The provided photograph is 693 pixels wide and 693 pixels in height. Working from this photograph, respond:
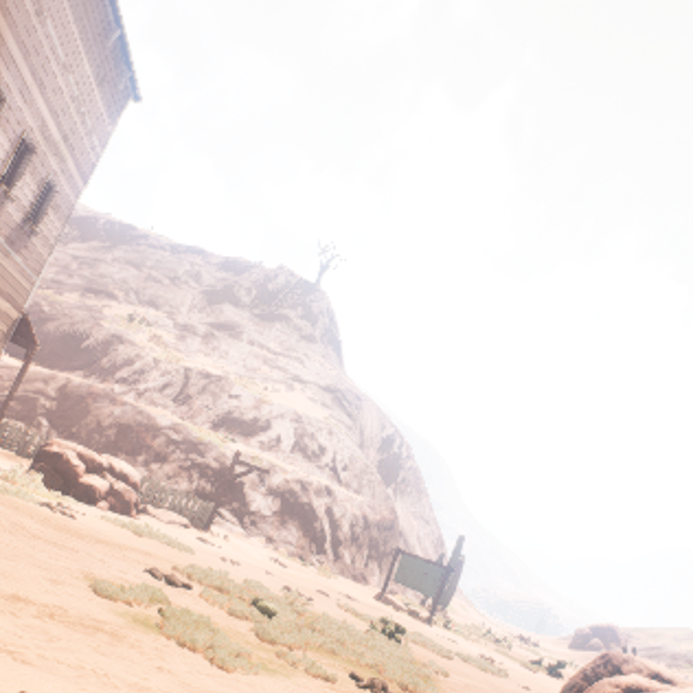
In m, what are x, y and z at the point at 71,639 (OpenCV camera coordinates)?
(-2.29, 2.46, 5.65)

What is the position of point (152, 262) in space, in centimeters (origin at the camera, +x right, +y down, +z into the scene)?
(-1516, -620, 5629)

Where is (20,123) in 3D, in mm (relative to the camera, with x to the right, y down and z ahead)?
(-6878, -4575, 15606)

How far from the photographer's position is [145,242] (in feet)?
203

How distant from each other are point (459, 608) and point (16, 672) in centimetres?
4557

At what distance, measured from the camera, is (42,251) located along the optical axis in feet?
62.7

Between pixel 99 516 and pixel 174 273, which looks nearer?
pixel 99 516

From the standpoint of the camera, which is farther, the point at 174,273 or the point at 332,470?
the point at 174,273

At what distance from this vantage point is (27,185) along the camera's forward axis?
16934 millimetres

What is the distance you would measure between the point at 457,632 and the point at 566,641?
3708 centimetres

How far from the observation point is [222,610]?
33.1ft

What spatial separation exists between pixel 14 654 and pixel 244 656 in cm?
299

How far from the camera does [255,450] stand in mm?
32162

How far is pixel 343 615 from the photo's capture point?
1542 cm

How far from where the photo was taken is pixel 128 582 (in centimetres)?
942

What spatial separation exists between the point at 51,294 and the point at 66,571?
119 ft

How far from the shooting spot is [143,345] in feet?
125

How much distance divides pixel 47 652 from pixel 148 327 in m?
38.9

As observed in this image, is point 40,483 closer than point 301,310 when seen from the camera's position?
Yes

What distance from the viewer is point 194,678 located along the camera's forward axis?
19.4 ft

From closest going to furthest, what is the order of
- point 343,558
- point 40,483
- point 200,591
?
point 200,591 → point 40,483 → point 343,558

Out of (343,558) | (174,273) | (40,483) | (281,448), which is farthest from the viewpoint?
(174,273)

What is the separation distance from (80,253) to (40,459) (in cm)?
3967
